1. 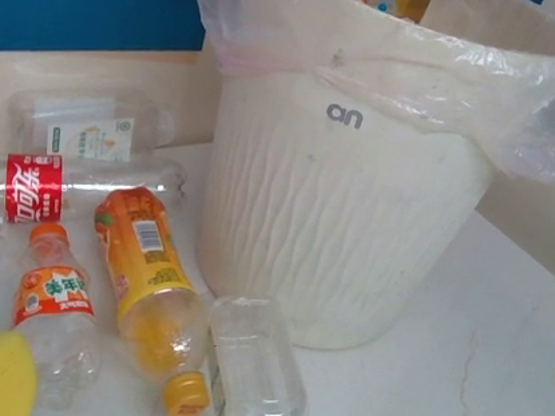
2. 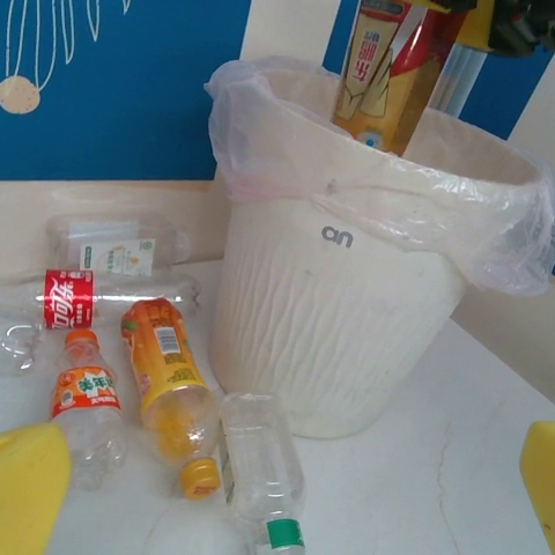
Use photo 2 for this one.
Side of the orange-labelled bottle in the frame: left.
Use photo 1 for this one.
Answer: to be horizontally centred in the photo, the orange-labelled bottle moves right.
